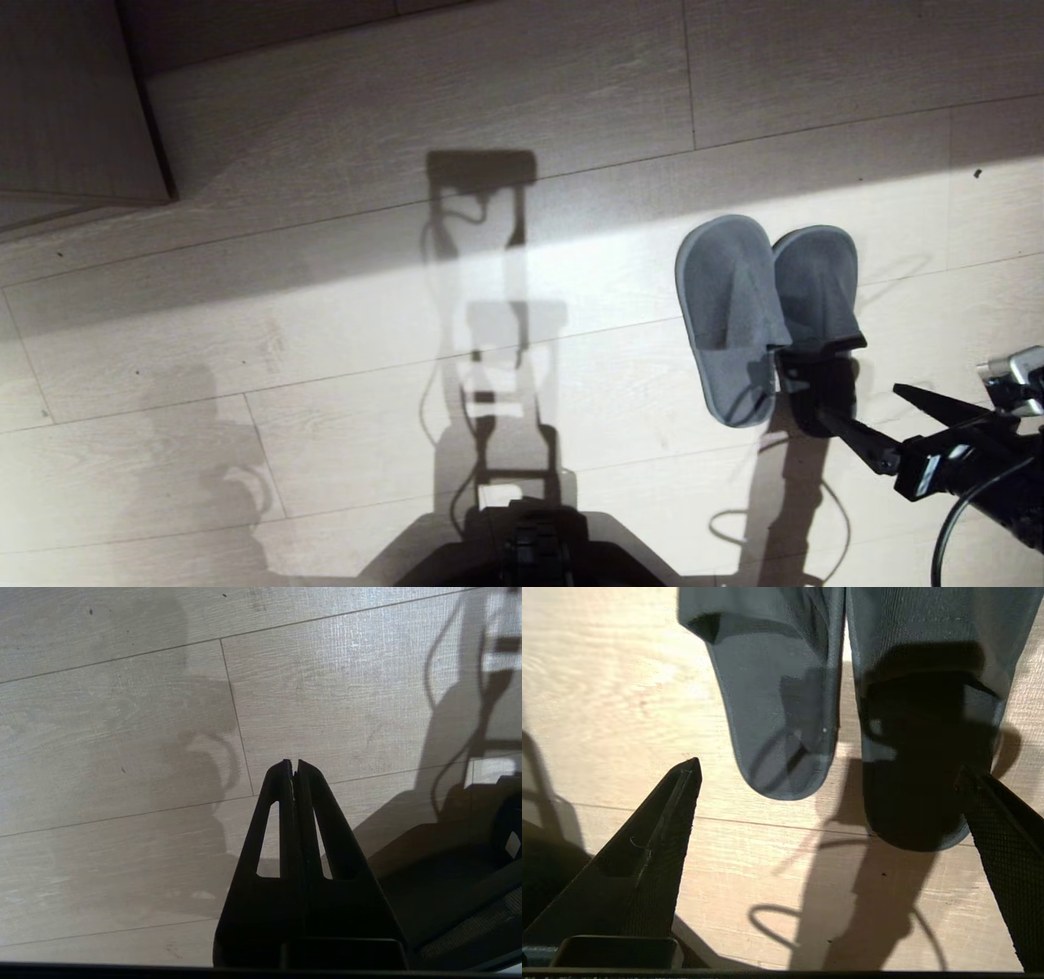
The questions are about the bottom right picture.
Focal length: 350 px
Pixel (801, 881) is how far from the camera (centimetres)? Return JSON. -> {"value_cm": 34.6}
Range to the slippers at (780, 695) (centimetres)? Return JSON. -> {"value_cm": 24.1}
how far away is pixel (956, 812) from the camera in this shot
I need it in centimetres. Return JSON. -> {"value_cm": 24.8}
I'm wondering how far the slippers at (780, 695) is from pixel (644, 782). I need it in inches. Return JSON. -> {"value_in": 6.6}
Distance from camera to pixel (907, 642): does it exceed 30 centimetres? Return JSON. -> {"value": false}
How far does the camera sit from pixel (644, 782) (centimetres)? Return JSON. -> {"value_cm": 33.3}
